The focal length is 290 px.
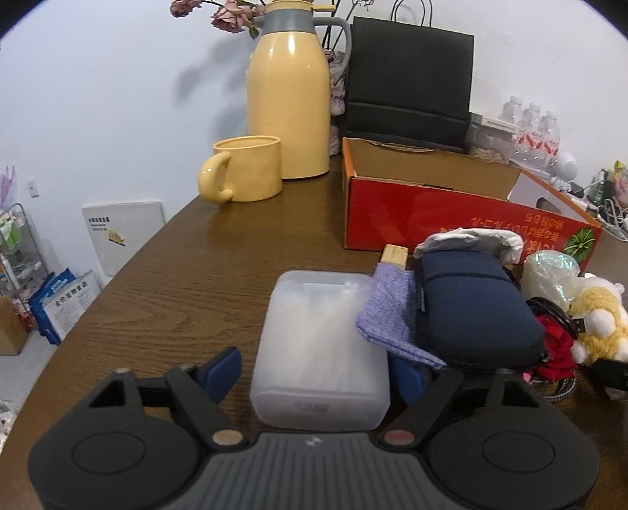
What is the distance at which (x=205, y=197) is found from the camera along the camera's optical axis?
0.326 metres

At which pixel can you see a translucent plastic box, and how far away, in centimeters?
(322,353), 13.0 centimeters

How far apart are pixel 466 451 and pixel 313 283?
0.127m

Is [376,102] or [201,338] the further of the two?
[376,102]

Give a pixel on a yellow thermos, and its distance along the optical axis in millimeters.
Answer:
(290,105), 378 millimeters

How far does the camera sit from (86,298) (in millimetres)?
1006

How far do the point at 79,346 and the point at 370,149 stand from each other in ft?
1.486

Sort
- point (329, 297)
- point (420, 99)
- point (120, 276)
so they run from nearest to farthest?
point (329, 297)
point (120, 276)
point (420, 99)

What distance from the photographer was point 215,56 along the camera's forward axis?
1.765 feet

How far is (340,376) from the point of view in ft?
0.402

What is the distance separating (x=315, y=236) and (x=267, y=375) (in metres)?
0.201

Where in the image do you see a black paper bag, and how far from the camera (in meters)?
(408, 74), 0.450 meters

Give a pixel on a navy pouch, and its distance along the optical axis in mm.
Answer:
(471, 309), 135 mm

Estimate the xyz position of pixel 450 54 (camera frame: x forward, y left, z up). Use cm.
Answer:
(39.8, -27.1, 45.7)

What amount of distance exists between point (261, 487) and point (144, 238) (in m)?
1.048

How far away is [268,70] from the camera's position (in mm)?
345

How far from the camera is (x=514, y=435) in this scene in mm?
51

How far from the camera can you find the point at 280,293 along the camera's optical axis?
0.162 m

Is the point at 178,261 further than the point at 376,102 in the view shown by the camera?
No

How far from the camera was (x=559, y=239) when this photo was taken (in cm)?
23.8

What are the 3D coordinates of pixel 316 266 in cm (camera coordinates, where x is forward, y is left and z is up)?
(25.7, -0.2, 1.4)
